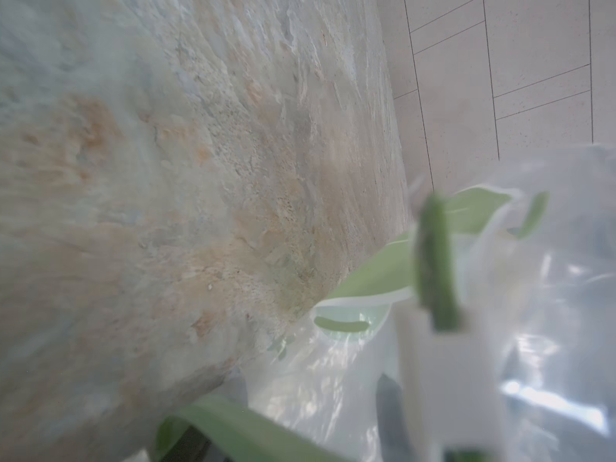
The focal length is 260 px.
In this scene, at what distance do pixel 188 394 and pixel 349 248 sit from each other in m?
0.157

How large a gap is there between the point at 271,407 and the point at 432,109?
582mm

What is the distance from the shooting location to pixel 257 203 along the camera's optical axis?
123 millimetres

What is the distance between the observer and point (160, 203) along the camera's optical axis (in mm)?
83

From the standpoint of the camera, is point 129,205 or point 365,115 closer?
point 129,205

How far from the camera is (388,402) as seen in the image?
77mm

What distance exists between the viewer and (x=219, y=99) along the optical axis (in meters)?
0.112

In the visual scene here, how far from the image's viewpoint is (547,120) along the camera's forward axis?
452mm

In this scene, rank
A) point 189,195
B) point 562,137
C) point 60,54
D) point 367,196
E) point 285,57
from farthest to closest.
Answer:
point 562,137
point 367,196
point 285,57
point 189,195
point 60,54

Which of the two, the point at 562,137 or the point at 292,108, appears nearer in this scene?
the point at 292,108

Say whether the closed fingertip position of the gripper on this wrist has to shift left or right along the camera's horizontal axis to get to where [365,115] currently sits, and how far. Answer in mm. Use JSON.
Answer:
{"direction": "right", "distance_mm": 62}

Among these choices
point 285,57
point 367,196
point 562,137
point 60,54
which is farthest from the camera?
point 562,137

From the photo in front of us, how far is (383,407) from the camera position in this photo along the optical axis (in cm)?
8.3

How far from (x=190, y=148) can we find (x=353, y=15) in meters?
0.285

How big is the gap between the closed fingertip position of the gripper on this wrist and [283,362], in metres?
0.028

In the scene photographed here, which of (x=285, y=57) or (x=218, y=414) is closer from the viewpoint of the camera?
(x=218, y=414)

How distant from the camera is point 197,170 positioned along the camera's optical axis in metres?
0.097

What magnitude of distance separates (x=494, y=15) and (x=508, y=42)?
1.92 inches

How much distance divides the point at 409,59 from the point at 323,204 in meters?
0.492

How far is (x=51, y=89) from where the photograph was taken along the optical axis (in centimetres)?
6.5

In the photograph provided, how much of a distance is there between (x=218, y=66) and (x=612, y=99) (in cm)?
61.9

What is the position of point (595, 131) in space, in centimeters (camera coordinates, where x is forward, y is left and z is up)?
(42.8, -48.1, 15.6)

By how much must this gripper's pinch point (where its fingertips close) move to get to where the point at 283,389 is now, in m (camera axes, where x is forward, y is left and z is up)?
(0.019, 0.012, -0.012)

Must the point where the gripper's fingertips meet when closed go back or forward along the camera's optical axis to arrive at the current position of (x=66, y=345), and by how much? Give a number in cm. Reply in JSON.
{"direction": "back", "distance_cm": 3.4}

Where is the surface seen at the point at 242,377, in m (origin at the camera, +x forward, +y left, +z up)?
(0.097, 0.025, -0.052)

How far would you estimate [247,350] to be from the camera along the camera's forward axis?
0.334ft

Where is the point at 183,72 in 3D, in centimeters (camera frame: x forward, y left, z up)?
(9.8, 4.6, 5.4)
